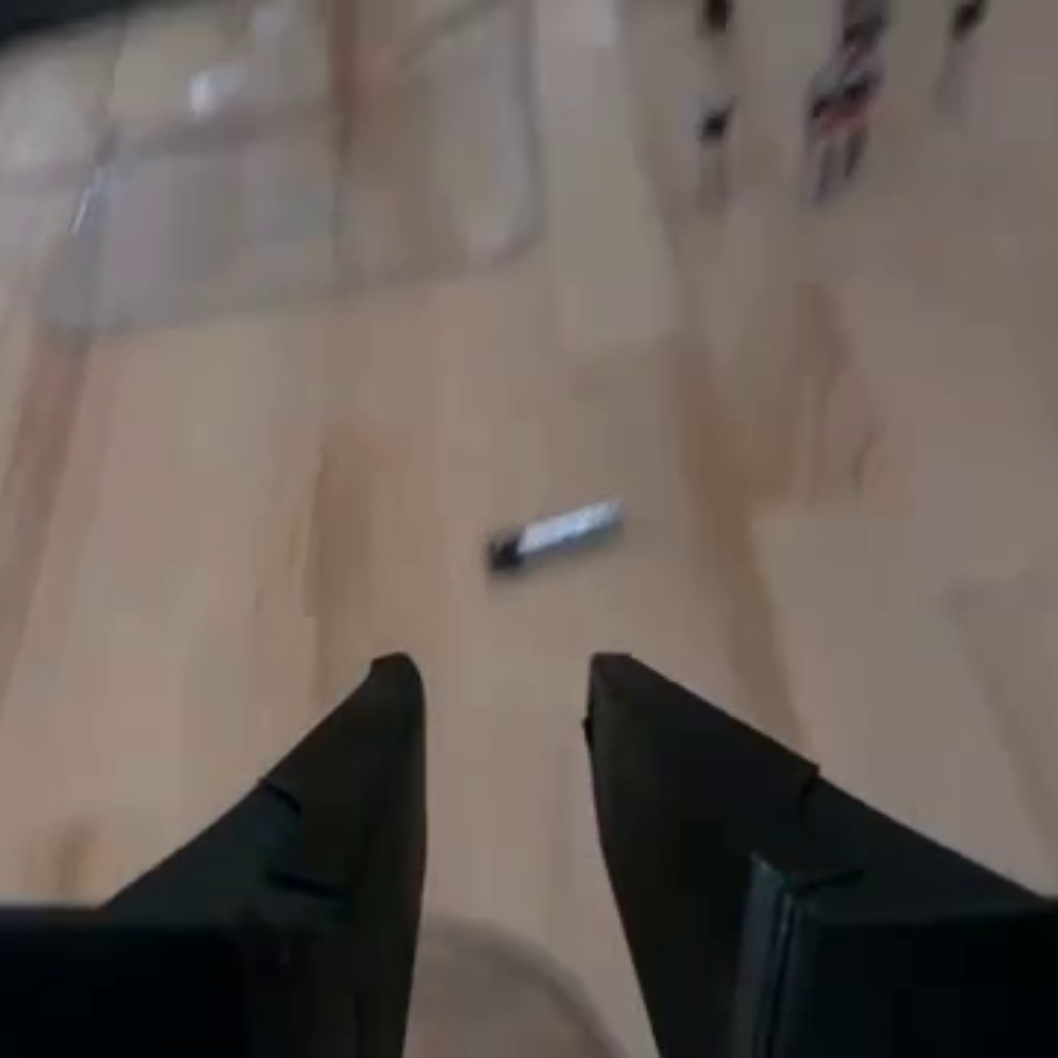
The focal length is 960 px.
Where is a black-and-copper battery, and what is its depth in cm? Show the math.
Pixel: (583, 527)
Endpoints: (489, 558), (623, 514)
Size in pixels = √((623 - 489)² + (558 - 514)²) = 141 px
Physical size ≈ 4.4 cm
Depth = focal length · physical size / size in pixels = 960 · 4.4 / 141 = 30.0 cm
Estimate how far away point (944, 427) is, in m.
0.289
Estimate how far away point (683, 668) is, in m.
0.270
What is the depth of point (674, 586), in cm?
28.4
